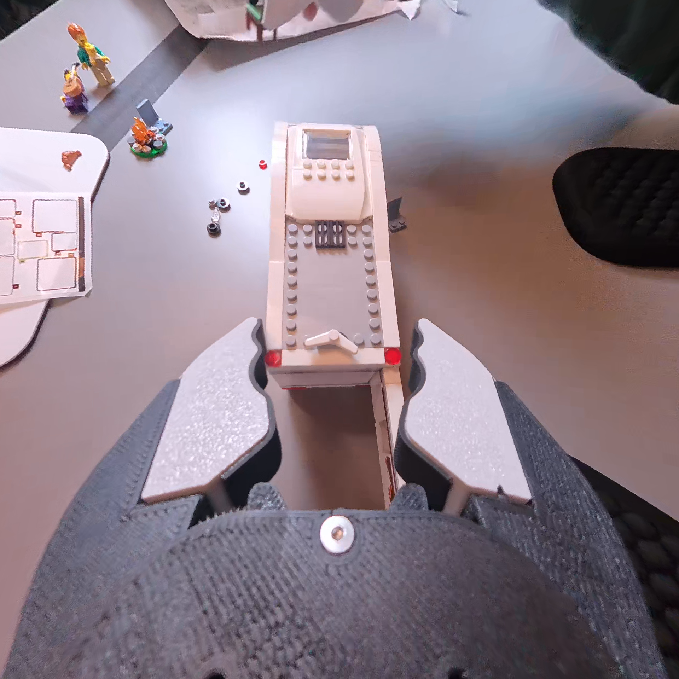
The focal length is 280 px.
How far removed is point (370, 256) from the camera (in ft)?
0.50

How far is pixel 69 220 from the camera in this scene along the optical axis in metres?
0.23

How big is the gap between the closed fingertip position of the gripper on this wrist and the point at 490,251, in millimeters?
186

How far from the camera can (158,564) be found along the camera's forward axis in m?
0.05

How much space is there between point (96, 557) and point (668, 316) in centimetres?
37.6

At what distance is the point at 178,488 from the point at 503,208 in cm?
32.4

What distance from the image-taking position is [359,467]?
0.621 feet

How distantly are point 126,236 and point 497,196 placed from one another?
1.103 ft

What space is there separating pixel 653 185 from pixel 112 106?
0.53 meters

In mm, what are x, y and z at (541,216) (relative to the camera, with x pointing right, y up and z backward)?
(191, 116, -269)

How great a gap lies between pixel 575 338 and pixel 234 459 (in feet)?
0.89

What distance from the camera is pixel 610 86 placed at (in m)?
0.34

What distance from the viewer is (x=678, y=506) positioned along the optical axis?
0.626 feet

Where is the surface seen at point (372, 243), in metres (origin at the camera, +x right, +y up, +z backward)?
(0.018, 0.053, -0.156)

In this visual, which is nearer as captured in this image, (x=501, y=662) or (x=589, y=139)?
(x=501, y=662)

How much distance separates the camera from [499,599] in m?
0.04

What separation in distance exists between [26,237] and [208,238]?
0.437 feet

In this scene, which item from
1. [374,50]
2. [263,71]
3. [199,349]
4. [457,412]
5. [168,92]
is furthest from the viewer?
[374,50]

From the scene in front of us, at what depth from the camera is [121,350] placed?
0.21 meters

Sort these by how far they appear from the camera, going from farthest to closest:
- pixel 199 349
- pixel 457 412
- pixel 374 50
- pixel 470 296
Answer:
pixel 374 50
pixel 470 296
pixel 199 349
pixel 457 412

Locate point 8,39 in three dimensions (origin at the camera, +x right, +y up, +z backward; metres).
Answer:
(-0.360, 0.326, -0.310)

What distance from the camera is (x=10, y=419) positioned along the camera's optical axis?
0.611 feet

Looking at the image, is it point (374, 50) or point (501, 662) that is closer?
point (501, 662)

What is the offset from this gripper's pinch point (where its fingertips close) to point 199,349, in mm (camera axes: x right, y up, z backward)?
(-102, -16, -65)

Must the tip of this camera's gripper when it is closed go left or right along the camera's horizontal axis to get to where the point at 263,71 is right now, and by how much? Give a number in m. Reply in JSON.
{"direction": "left", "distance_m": 0.084}

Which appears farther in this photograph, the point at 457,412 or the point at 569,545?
the point at 457,412

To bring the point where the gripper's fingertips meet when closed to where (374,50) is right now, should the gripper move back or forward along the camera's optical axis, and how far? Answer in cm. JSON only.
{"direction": "forward", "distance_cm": 19.7}
